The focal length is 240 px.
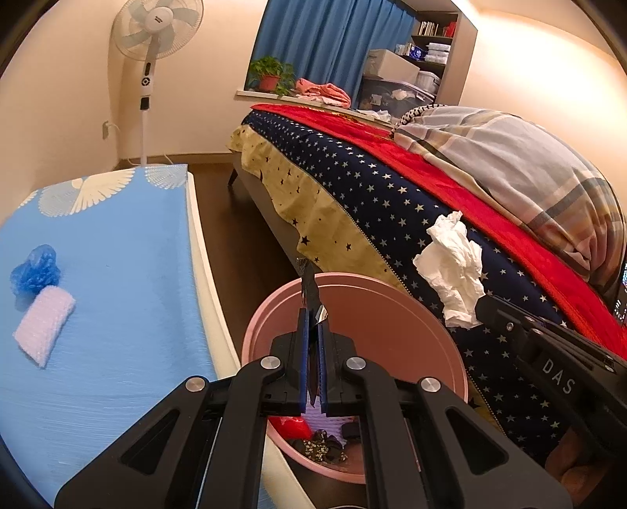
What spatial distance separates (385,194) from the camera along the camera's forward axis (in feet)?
1.096

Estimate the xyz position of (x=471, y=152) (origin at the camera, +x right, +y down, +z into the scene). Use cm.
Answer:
(27.8, -18.3, 33.1)

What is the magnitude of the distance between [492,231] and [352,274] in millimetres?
193

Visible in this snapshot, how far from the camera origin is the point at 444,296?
15.1 centimetres

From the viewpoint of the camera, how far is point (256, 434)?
0.047 metres

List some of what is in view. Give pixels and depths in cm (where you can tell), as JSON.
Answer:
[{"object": "bed", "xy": [392, 204], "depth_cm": 32.3}, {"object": "pink bin", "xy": [427, 313], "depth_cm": 28.8}, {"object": "blue table", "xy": [118, 274], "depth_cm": 20.8}, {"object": "blue plastic wad", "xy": [35, 270]}]

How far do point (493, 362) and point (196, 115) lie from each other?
1.626 m

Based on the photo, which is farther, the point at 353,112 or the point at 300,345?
the point at 353,112

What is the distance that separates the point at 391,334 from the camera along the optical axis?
0.320m

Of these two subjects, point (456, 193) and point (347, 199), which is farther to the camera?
point (347, 199)

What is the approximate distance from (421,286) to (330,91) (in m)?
1.704

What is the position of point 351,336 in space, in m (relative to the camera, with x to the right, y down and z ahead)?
(0.056, 0.118, 0.340)

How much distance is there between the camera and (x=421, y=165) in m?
0.361

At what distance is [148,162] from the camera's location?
1073 millimetres

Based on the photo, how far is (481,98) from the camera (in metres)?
1.782

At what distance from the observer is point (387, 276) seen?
34.0cm

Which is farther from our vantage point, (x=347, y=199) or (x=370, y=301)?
(x=347, y=199)

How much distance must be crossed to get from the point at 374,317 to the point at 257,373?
28.1cm
